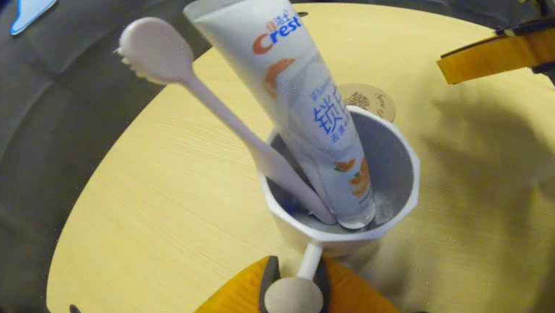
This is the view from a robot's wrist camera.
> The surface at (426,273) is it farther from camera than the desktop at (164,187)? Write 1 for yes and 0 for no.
0
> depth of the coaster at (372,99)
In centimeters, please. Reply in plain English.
From where the picture was taken, the coaster at (372,99) is about 31.2 centimeters away.
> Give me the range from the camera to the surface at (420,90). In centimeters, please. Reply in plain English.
The distance from the camera to the surface at (420,90) is 30.3 centimeters.
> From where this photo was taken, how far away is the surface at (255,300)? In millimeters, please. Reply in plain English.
Relative to the camera, the surface at (255,300) sits at a depth of 90 millimeters.
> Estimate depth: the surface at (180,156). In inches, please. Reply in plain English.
Along the camera's viewing axis, the surface at (180,156) is 13.1 inches out.
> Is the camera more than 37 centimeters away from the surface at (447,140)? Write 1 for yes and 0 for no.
0
